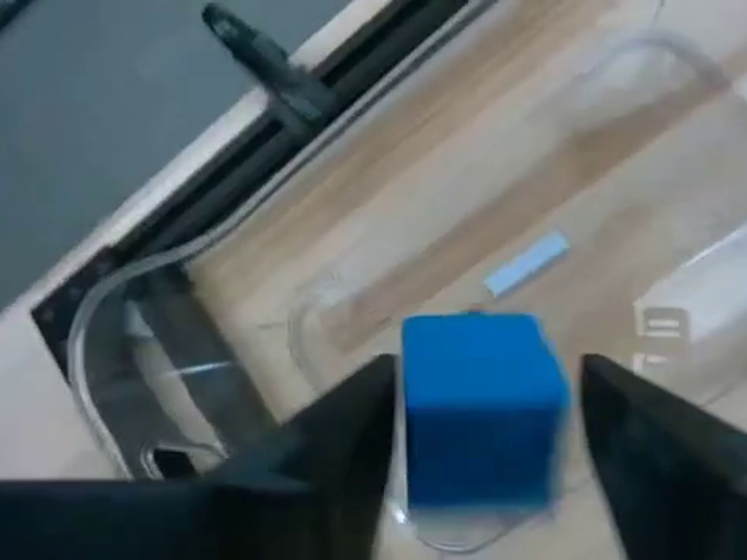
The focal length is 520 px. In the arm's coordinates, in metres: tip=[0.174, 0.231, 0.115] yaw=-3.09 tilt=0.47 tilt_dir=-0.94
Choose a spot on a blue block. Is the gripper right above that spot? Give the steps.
Blue block: pixel (486, 398)
Where the gripper would land: (494, 380)
Gap right in the image ≈ 0.002 m
Gap up in the image ≈ -0.001 m
Image right, in the arm's axes = (cos(yaw), sin(yaw)) = (cos(-3.09), sin(-3.09)) = (-0.999, -0.052)
Image up, in the arm's axes = (-sin(yaw), cos(yaw)) = (0.052, -0.999)
Move = gap right · image right + gap up · image up = 0.002 · (-0.999, -0.052) + (-0.001) · (0.052, -0.999) = (-0.002, 0.001) m
Goal = tip + move = (0.174, 0.231) + (-0.002, 0.001) = (0.172, 0.232) m
Distance to move = √((-0.002)² + 0.001²) = 0.002 m
Lined up (within 0.02 m)? 0.002 < 0.02, so yes
